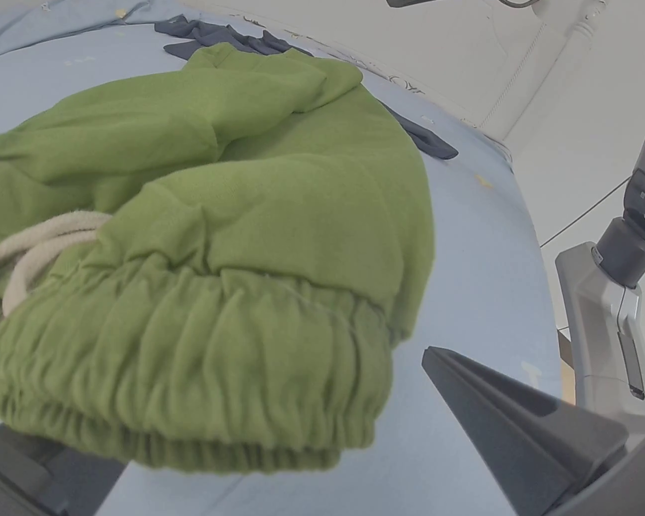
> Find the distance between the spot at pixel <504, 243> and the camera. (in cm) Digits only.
26.8
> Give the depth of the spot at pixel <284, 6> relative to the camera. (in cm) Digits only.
63.7
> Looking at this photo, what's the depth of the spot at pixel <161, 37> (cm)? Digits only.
36.5
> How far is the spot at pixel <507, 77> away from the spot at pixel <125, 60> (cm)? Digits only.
86.4
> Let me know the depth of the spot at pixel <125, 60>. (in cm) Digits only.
24.9
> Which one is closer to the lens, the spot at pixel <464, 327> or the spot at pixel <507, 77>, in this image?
spot at pixel <464, 327>
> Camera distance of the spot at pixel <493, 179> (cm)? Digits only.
40.8
